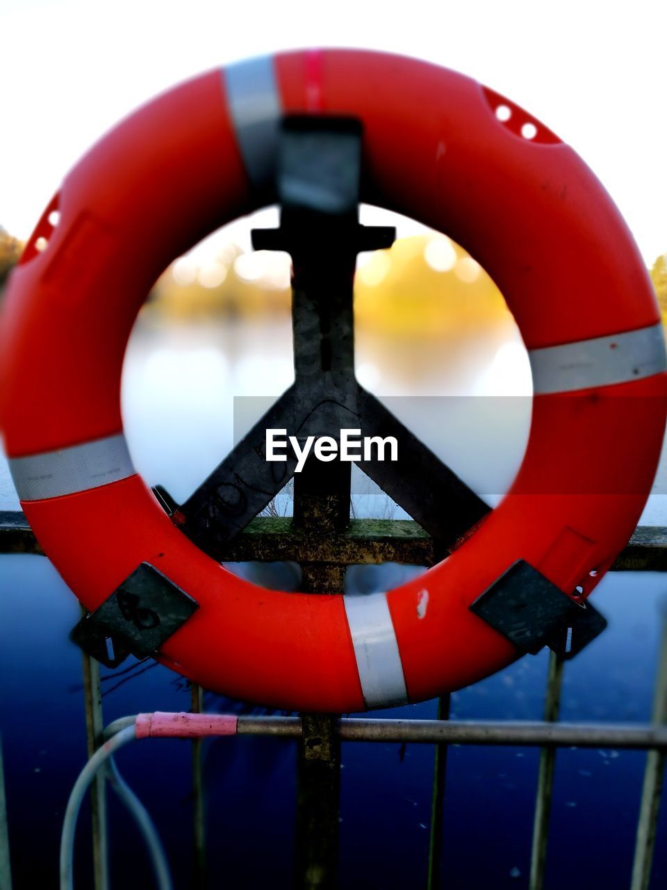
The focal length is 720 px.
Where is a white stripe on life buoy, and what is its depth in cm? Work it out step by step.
Position in the image: (254, 117)
Edge pixels: (249, 60), (263, 188)
Size in the image = sqrt((263 - 249)^2 + (188 - 60)^2) = 129 px
Physical size: about 12.7 cm
Distance = focal length * physical size / size in the image = 720 * 12.7 / 129 = 70.9 cm
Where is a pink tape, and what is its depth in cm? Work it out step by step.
Position in the image: (184, 724)
Edge pixels: (134, 725), (235, 724)
Size in the image = sqrt((235 - 134)^2 + (725 - 724)^2) = 101 px
Physical size: about 13.0 cm
Distance = focal length * physical size / size in the image = 720 * 13.0 / 101 = 92.7 cm
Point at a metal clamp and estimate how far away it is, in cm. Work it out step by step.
Position in the image: (537, 613)
Edge pixels: (483, 592), (597, 635)
Size in the image = sqrt((597 - 483)^2 + (635 - 592)^2) = 122 px
Physical size: about 13.4 cm
Distance = focal length * physical size / size in the image = 720 * 13.4 / 122 = 79.1 cm
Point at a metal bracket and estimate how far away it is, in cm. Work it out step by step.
Position in the image: (324, 357)
Edge pixels: (321, 118), (342, 524)
Size in the image = sqrt((342 - 321)^2 + (524 - 118)^2) = 407 px
Physical size: about 49.1 cm
Distance = focal length * physical size / size in the image = 720 * 49.1 / 407 = 86.9 cm
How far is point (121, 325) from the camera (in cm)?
77.3
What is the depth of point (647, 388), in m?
0.75
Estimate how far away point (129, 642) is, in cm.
81.4
